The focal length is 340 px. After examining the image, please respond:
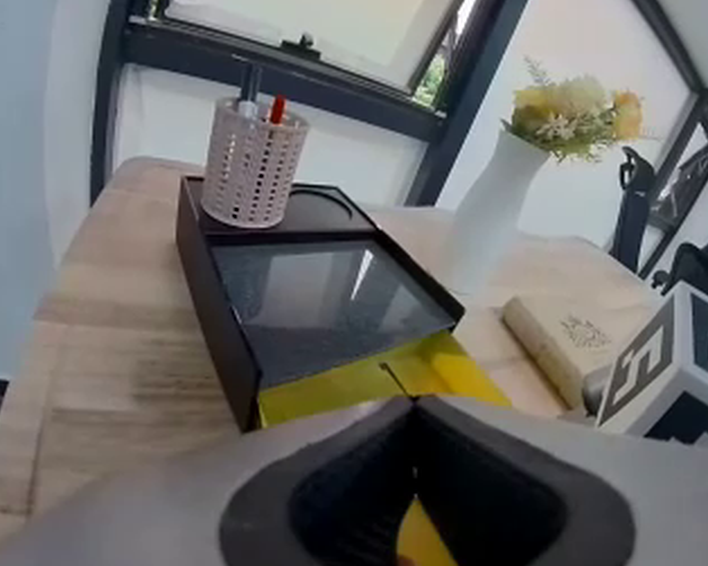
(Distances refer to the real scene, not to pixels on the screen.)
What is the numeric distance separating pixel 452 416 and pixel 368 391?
20.7cm

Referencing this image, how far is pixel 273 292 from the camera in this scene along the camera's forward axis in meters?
0.276

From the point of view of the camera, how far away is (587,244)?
0.979 m

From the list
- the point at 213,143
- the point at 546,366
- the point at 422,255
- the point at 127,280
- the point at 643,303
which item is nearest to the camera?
the point at 213,143

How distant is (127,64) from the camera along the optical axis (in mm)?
622

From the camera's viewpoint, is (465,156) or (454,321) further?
(465,156)

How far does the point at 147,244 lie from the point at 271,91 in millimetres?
578

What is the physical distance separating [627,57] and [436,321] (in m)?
1.631

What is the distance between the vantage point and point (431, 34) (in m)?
0.900

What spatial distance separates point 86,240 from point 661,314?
0.481 meters

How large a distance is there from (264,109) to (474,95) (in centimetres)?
79.7

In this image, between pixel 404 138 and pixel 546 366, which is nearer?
pixel 546 366

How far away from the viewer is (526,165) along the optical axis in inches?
15.14

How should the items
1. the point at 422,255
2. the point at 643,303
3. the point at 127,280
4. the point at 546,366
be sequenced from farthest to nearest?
the point at 643,303 > the point at 422,255 > the point at 546,366 > the point at 127,280

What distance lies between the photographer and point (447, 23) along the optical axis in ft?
2.824

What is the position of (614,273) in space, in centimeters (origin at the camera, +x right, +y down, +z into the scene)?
(76.1, -0.6, 83.2)

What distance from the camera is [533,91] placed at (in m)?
0.345

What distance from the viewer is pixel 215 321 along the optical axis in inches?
10.00

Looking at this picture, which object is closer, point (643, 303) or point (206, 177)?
point (206, 177)

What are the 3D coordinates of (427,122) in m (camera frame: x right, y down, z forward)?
(0.210, -0.472, 0.914)

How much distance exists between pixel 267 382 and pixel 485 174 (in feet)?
1.232

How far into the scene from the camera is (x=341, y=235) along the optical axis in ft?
1.200

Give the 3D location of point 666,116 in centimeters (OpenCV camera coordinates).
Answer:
(174.3, -89.8, 128.5)
